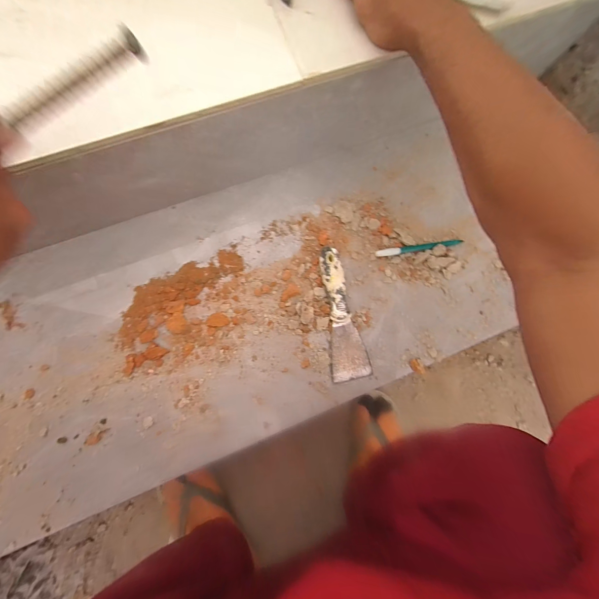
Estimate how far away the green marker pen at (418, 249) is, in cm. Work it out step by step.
Edges: (375, 254), (463, 242)
Physical size across the line of sight ≈ 13.8 cm
Size in pixels = √((463 - 375)² + (254 - 242)²) = 89 px
Focal length ≈ 280 px
Distance = focal length × physical size / size in pixels = 280 × 13.8 / 89 = 43.4 cm
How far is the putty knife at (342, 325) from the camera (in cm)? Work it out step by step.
Edges: (330, 246), (353, 380)
Physical size across the line of sight ≈ 19.7 cm
Size in pixels = √((353 - 330)² + (380 - 246)²) = 136 px
Distance = focal length × physical size / size in pixels = 280 × 19.7 / 136 = 40.6 cm
